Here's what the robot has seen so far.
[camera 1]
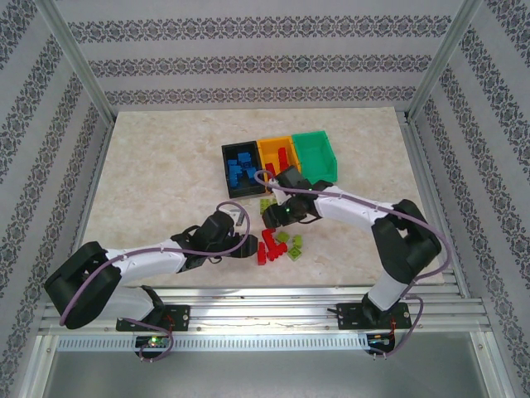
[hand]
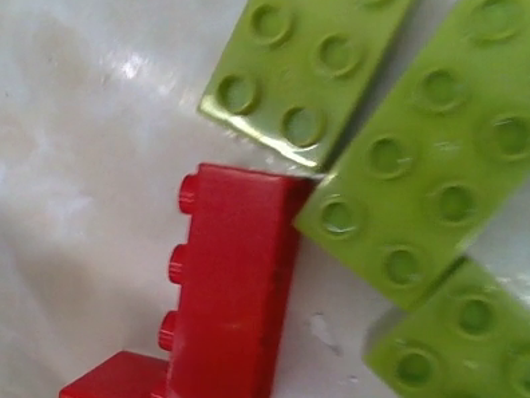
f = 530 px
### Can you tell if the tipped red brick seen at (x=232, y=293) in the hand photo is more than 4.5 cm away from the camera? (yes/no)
yes

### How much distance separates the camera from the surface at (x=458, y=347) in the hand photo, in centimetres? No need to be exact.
11 cm

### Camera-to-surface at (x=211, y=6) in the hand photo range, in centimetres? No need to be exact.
14 cm

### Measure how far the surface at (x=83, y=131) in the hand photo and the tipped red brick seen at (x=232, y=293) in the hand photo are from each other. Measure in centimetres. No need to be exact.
7 cm

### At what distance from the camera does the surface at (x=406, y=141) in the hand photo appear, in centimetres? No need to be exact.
11 cm

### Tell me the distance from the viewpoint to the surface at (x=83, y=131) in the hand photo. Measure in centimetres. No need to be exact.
15 cm

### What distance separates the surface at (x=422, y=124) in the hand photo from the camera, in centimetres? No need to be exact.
11 cm

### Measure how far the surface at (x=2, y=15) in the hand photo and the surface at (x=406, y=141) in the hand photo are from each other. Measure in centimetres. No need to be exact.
12 cm

